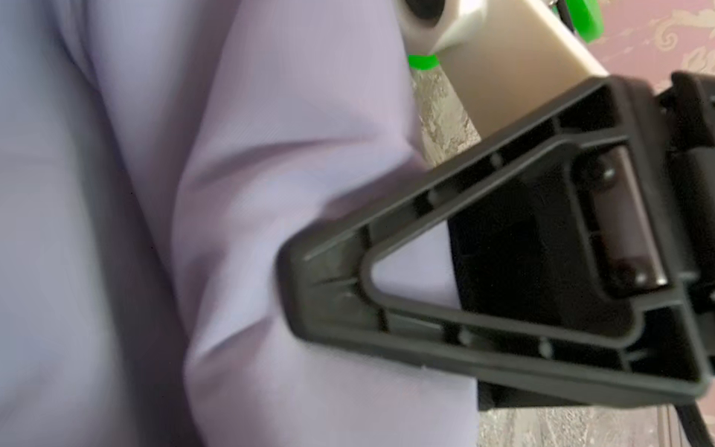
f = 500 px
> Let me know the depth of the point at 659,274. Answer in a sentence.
It's about 9.3 cm away.
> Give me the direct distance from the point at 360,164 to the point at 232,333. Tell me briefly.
Best guess: 3.7 cm.
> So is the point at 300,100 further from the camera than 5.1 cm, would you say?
yes
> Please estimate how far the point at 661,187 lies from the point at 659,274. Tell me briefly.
1.9 cm or so.
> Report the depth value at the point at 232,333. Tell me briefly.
7.9 cm or so.
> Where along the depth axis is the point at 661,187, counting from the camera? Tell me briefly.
Looks like 10.2 cm.
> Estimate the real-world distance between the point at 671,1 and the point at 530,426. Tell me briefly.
Roughly 42.7 cm in a straight line.
